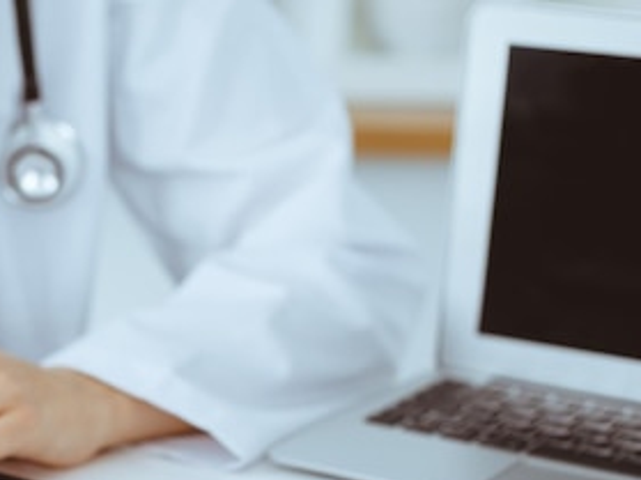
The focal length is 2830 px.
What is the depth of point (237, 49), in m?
1.31
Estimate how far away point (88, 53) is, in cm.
132.3
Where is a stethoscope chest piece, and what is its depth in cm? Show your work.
Location: (40, 159)
Endpoints: (33, 205), (40, 104)
Size in the image = √((40 − 33)² + (205 − 104)²) = 101 px
True size ≈ 4.7 cm
Distance from the camera = focal length × true size ÷ size in the image = 2830 × 4.7 ÷ 101 = 131.7 cm
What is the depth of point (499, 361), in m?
1.18
